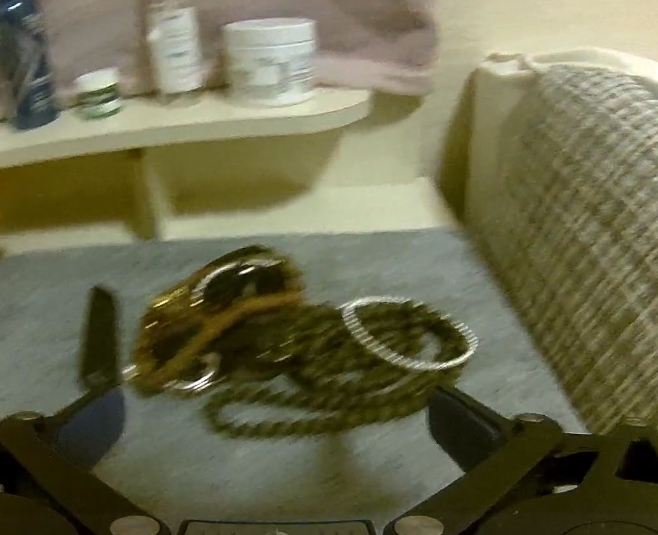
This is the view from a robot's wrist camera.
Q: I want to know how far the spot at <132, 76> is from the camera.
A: 333 mm
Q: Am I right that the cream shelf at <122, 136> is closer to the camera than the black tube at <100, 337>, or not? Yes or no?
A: no
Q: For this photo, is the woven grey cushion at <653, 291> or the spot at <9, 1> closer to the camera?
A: the woven grey cushion at <653, 291>
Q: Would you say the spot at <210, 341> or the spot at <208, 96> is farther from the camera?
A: the spot at <208, 96>
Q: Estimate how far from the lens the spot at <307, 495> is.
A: 188 mm
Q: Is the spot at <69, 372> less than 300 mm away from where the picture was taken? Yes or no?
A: yes
